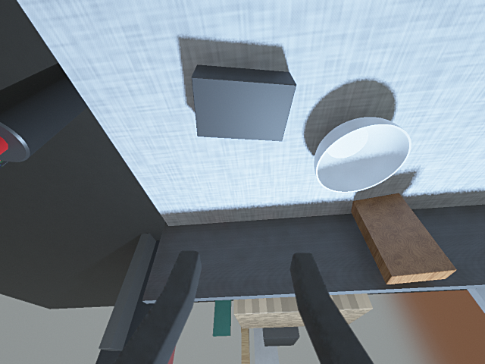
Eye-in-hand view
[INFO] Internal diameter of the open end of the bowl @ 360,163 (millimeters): 124
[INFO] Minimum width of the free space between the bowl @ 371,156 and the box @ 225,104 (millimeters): 60
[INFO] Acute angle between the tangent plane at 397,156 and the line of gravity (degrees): 8
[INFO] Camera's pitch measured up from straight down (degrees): 46
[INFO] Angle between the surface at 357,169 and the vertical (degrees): 36
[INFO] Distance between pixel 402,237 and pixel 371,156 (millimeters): 169
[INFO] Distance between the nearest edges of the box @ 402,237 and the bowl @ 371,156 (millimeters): 110
